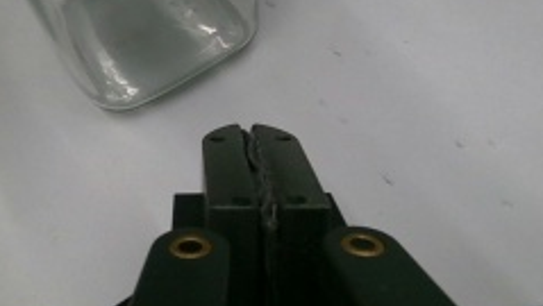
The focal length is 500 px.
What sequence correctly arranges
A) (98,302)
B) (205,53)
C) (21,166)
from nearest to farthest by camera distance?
(98,302) → (21,166) → (205,53)

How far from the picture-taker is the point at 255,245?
7.8cm

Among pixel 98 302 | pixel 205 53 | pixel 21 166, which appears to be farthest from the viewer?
pixel 205 53

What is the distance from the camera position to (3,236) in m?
0.154

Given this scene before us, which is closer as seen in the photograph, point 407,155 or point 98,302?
point 98,302

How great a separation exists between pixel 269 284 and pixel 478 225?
10.1cm

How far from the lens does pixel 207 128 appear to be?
17.4 cm

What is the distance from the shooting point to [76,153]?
6.66 inches

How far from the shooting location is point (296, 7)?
0.657ft

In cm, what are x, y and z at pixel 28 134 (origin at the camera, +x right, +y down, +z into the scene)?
(-9.0, -0.7, 17.2)

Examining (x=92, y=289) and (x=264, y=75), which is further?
(x=264, y=75)

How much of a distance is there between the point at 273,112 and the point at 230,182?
0.096m

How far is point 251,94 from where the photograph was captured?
0.181m

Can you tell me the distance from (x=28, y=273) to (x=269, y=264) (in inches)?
4.16

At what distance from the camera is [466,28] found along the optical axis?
0.195 meters

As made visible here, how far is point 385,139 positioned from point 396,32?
47 mm

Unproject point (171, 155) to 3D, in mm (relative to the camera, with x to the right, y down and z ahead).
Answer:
(-35, 1, 169)

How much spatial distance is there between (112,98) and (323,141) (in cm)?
7.8

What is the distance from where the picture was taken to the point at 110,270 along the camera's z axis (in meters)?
0.150

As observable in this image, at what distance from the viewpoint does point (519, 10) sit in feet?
0.653

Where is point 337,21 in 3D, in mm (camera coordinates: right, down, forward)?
(25, -52, 197)

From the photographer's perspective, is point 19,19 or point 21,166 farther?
point 19,19

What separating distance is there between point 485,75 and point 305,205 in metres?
0.134
